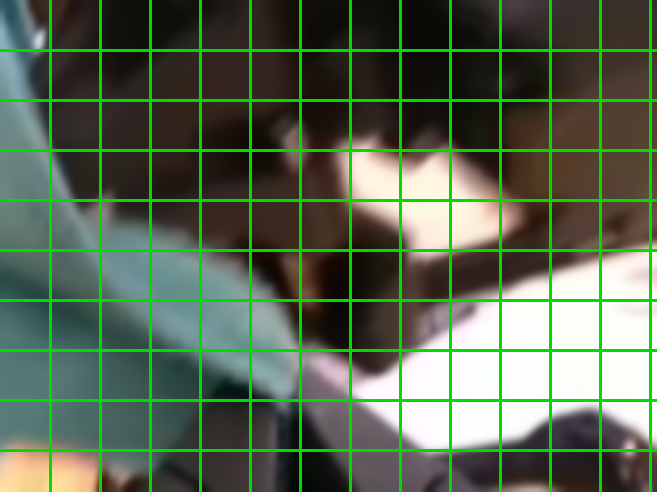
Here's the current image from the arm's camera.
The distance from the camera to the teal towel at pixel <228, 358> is 9.9 centimetres.
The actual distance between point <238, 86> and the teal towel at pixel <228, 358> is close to 7.9 centimetres.
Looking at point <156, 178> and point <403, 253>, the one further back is point <403, 253>.
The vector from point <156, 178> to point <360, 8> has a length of 5.6 centimetres.
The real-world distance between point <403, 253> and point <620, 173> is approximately 6.9 centimetres.
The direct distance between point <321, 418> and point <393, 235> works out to 14.5 centimetres.
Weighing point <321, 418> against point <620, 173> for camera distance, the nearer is point <321, 418>.
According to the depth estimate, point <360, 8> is 17.3 centimetres from the camera.
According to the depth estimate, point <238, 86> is 16.3 centimetres from the camera.
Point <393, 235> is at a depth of 22.5 centimetres.
